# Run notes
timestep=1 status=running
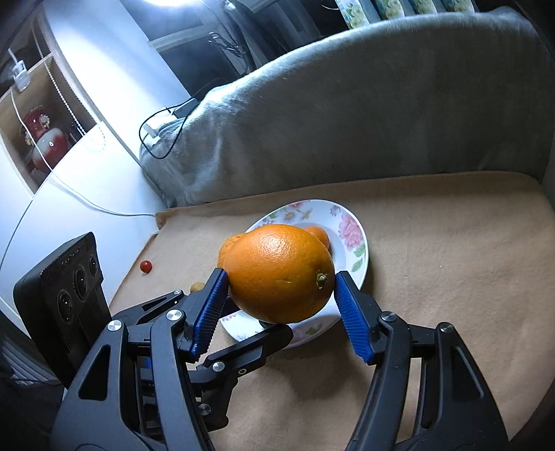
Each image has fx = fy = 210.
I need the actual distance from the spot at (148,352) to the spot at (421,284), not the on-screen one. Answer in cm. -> Somewhere around 19.8cm.
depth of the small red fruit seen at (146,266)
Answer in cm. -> The depth is 44.7cm.
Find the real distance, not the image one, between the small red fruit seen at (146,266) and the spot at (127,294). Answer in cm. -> Approximately 10.8cm.
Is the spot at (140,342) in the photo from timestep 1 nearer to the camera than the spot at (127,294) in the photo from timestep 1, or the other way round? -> Going with the spot at (140,342) in the photo from timestep 1.
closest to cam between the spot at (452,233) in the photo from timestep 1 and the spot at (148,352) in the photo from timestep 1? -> I'd say the spot at (148,352) in the photo from timestep 1.
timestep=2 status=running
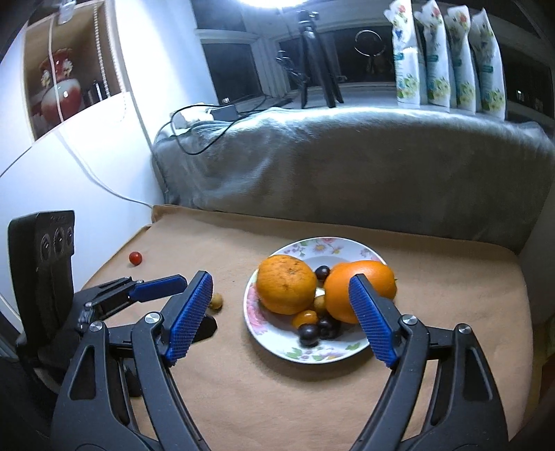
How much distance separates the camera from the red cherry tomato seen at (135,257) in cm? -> It's roughly 40.3cm from the lens.
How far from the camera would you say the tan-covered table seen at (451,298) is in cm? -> That's 18.7cm.
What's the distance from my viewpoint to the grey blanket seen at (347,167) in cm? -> I'd say 27.1cm.
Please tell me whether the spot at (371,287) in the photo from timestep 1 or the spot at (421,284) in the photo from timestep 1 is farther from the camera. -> The spot at (371,287) in the photo from timestep 1 is further away.
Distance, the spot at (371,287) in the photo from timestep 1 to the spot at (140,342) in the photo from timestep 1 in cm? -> About 18.2cm apart.
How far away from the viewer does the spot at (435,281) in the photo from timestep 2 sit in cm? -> Somewhere near 21.5cm.
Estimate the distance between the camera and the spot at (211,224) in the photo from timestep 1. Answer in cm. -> Roughly 42.1cm from the viewpoint.
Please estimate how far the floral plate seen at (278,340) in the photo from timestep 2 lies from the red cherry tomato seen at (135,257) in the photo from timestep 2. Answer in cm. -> Looks like 38.3cm.
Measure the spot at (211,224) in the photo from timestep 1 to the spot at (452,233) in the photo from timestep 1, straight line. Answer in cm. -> I get 40.3cm.
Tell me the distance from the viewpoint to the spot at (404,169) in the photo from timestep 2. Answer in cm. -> It's about 23.3cm away.
